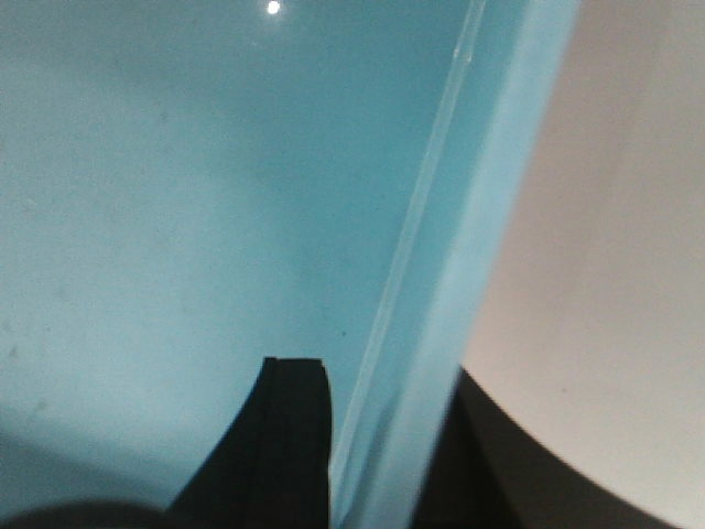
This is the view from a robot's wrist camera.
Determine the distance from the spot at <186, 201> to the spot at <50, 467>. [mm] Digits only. 115
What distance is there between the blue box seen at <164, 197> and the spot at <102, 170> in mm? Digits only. 23
